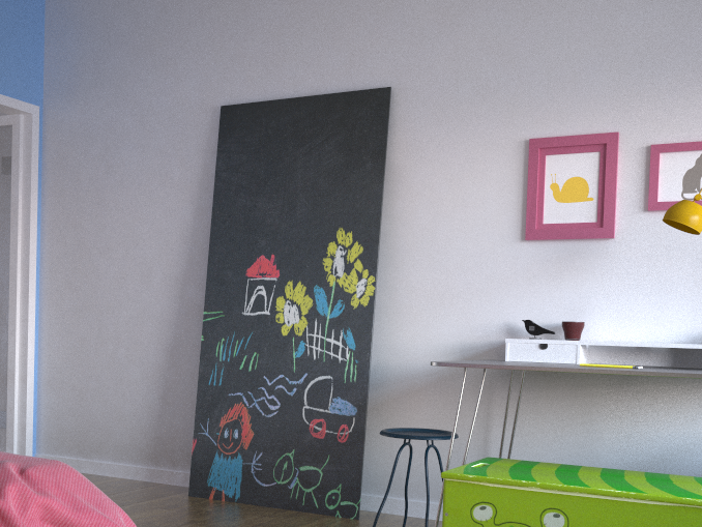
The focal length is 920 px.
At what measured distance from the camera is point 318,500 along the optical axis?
13.8 ft

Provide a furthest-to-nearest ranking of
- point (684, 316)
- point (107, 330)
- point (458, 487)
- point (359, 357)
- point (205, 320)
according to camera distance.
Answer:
point (107, 330) > point (205, 320) > point (359, 357) > point (684, 316) > point (458, 487)

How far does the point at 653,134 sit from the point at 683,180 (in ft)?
0.76

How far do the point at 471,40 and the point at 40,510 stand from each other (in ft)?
9.45

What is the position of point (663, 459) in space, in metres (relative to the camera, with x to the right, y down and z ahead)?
(1.28, 0.81, 3.79)

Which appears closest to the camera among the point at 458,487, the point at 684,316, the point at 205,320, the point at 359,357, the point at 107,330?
the point at 458,487

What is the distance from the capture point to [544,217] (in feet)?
13.4

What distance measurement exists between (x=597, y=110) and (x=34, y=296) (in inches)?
129

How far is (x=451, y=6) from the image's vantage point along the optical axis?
437 centimetres

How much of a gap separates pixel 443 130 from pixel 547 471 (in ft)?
6.16

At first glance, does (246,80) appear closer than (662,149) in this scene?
No

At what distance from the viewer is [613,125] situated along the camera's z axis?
4003 millimetres

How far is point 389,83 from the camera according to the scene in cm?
447

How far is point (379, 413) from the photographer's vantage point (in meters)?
4.35

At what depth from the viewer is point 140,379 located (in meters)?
4.99

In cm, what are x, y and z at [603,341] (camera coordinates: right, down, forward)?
(106, 33, 394)

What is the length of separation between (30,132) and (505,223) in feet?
9.44

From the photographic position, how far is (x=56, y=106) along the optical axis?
5.40 meters

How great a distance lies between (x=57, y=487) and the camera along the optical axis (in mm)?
2533

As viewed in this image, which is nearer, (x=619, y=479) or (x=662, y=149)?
(x=619, y=479)

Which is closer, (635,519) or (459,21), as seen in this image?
(635,519)

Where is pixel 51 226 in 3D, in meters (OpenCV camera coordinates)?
(-1.76, -0.22, 5.36)

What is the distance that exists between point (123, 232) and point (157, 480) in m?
1.40
